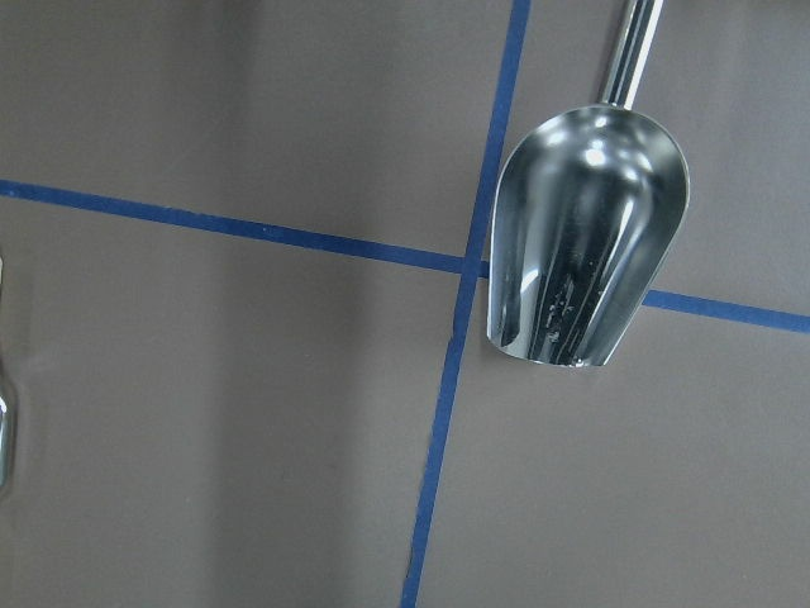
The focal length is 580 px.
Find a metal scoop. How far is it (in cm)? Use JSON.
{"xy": [591, 199], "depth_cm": 30.4}
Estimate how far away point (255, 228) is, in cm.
35.6
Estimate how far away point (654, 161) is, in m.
0.293
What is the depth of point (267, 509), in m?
0.376
